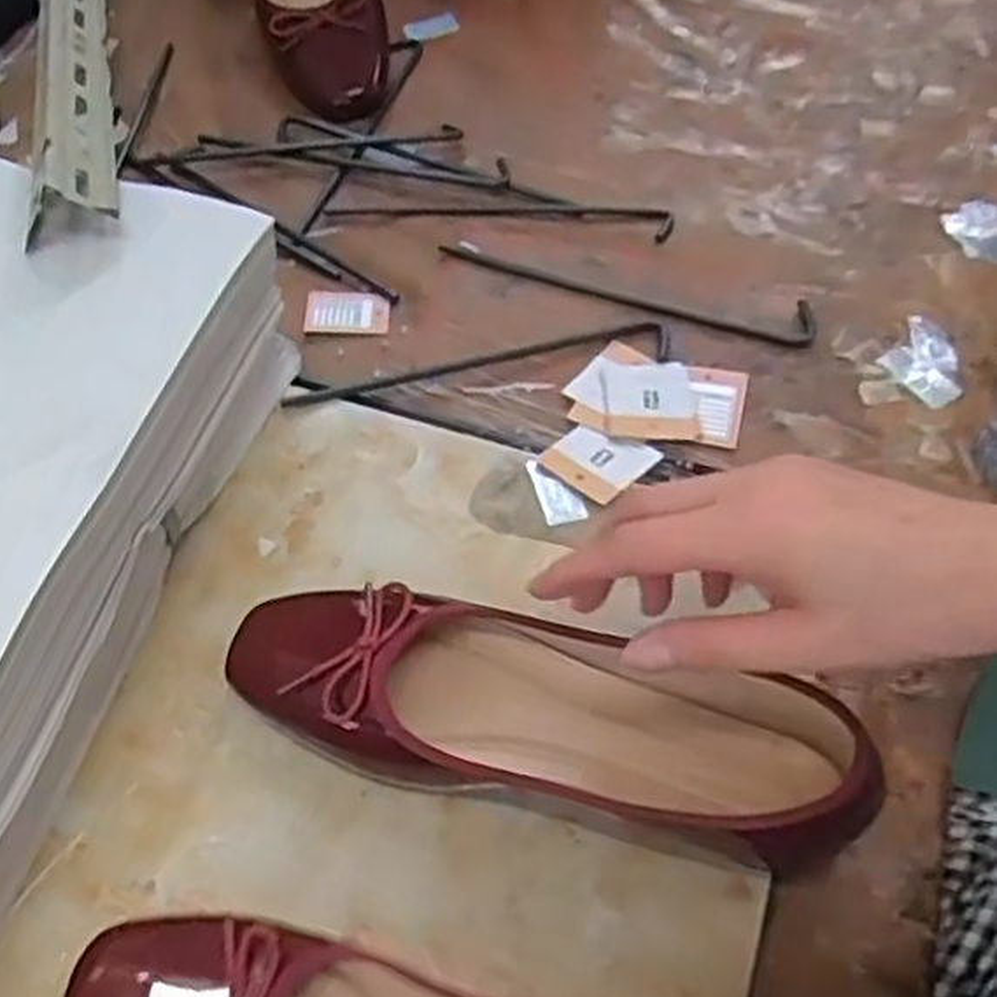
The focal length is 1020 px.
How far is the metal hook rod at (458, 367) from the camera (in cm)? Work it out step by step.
Edges: (297, 388), (670, 337)
True size ~ 20.9 cm
Size in the image = sqrt((670 - 297)**2 + (388 - 337)**2) = 376 px
Depth = focal length * true size / size in the image = 1020 * 20.9 / 376 = 56.7 cm
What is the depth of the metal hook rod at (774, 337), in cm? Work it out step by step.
Edges: (445, 255), (815, 318)
True size ~ 21.6 cm
Size in the image = sqrt((815 - 445)**2 + (318 - 255)**2) = 375 px
Depth = focal length * true size / size in the image = 1020 * 21.6 / 375 = 58.8 cm
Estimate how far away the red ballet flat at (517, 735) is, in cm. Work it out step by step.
Edges: (229, 643), (881, 803)
True size ~ 27.5 cm
Size in the image = sqrt((881 - 229)**2 + (803 - 643)**2) = 671 px
Depth = focal length * true size / size in the image = 1020 * 27.5 / 671 = 41.8 cm
